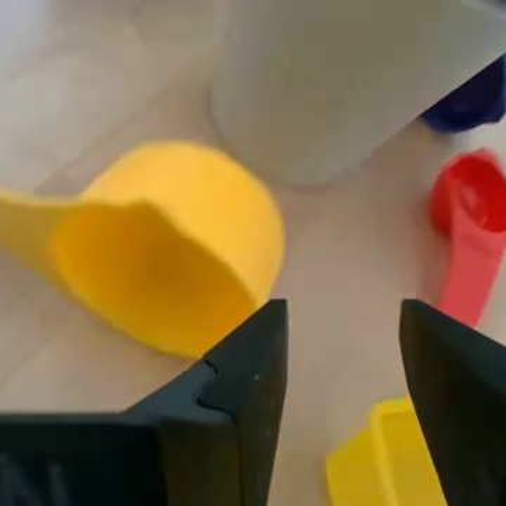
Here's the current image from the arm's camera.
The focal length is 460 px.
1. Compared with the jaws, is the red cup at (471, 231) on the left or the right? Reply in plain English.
Pretty sure it's right.
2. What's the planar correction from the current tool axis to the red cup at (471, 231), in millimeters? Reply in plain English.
It's 91 millimeters to the right and 31 millimeters down.
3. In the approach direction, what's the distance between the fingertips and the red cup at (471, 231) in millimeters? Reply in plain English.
Close to 171 millimeters.
